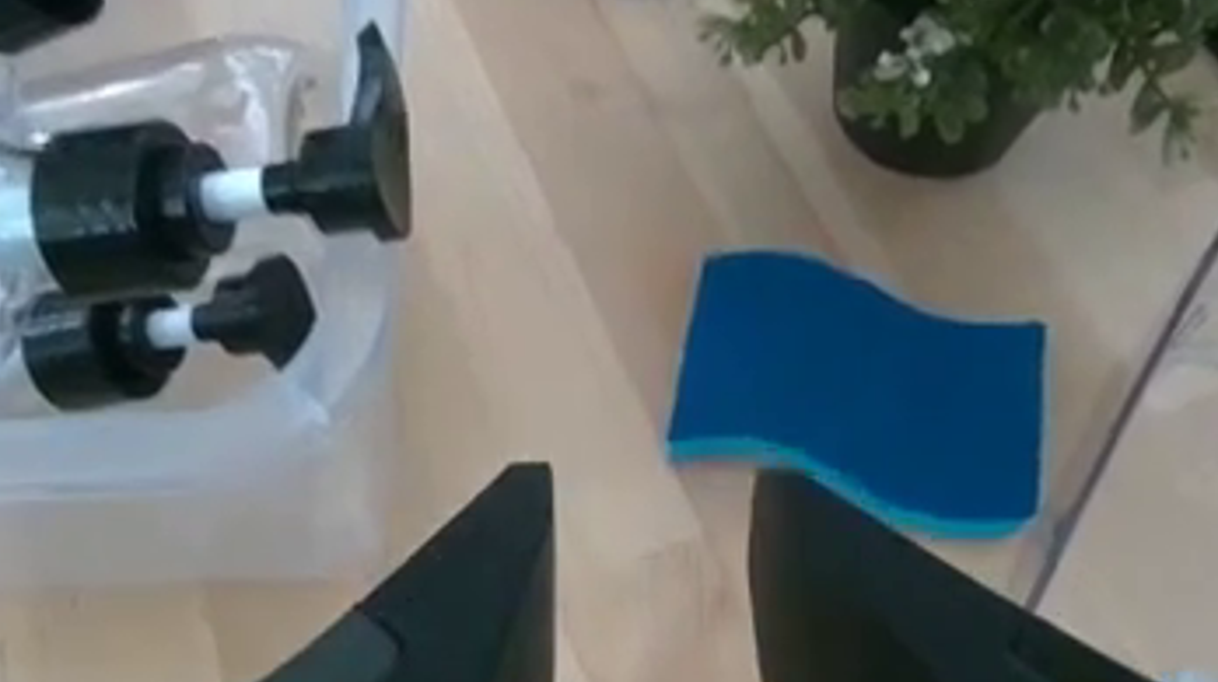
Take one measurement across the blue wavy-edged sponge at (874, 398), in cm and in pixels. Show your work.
Real span ≈ 10.7 cm
Opposite edges: (687, 344), (1041, 446)
Apparent span = √((1041 − 687)² + (446 − 344)²) = 368 px
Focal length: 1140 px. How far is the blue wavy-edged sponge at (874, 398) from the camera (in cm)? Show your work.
Depth = focal length × real span / apparent span = 1140 × 10.7 / 368 = 33.1 cm
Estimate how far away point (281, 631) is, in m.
0.319
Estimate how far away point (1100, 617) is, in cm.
31.2
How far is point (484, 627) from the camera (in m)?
0.072
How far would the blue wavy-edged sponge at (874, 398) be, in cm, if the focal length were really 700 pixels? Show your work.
Depth = focal length × real span / apparent span = 700 × 10.7 / 368 = 20.4 cm
